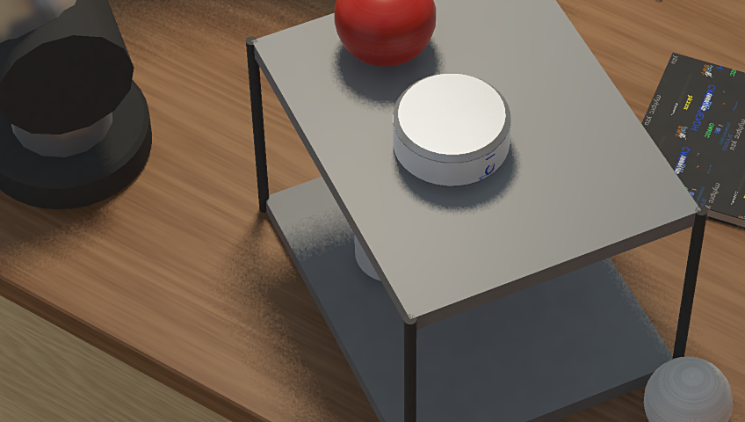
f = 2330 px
The estimated depth of the ball @ (x=688, y=392) from the camera is 5.7 ft.
The segment joining point (x=271, y=125) and the can @ (x=452, y=129) has a length of 1.2 ft.
The distance separating point (x=538, y=328) and the ball @ (x=688, y=392) is roughly 0.5 ft.
Looking through the camera, the can @ (x=452, y=129) is about 5.5 ft away.
Measured from the camera, point (x=350, y=294) is 6.1 ft away.
From the camera's viewpoint, the farther of point (x=307, y=170) and point (x=374, y=156) is point (x=307, y=170).
In this image, the depth of point (x=377, y=325) is roughly 6.0 ft.
The estimated depth of point (x=538, y=328) from the camera is 6.0 ft.
